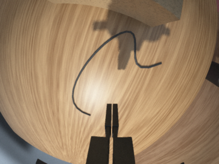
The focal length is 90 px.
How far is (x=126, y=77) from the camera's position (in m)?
0.15

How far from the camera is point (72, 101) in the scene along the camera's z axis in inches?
6.75

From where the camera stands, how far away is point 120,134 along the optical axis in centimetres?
22.4

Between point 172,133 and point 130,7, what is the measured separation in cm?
63.3

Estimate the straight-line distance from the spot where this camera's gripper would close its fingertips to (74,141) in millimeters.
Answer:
285

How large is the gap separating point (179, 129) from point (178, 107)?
0.34m

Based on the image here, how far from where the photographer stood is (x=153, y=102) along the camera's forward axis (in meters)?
0.17

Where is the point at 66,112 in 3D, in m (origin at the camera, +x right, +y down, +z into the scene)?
(-0.107, 0.076, 0.187)

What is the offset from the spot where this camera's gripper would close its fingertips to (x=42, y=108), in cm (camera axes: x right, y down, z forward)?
(-19.8, 4.2, 8.9)

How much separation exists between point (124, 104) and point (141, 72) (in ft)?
0.24

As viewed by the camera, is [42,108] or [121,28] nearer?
[121,28]

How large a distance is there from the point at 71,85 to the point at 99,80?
0.180ft

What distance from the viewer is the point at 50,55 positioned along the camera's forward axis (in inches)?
5.09

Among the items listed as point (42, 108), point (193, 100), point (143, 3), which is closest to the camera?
point (143, 3)

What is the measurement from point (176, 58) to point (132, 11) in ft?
0.39

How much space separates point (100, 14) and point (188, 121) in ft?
1.94

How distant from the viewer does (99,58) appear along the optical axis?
0.439ft

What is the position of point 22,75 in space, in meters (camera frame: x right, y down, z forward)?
(-0.231, -0.016, 0.145)

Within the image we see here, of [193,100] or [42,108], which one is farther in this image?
[193,100]

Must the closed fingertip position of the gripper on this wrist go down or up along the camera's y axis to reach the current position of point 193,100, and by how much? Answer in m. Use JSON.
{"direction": "down", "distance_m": 0.073}

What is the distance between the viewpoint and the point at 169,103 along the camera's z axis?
17.5 cm

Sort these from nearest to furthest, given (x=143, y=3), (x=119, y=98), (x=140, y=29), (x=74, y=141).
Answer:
(x=143, y=3), (x=140, y=29), (x=119, y=98), (x=74, y=141)

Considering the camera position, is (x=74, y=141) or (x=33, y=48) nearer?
(x=33, y=48)

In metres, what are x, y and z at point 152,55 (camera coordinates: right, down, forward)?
(0.074, -0.045, 0.130)

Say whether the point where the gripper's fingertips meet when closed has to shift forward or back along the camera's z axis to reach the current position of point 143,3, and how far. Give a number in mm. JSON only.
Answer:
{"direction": "back", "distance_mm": 44}

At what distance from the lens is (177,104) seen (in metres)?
0.18

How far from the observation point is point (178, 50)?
0.12 m
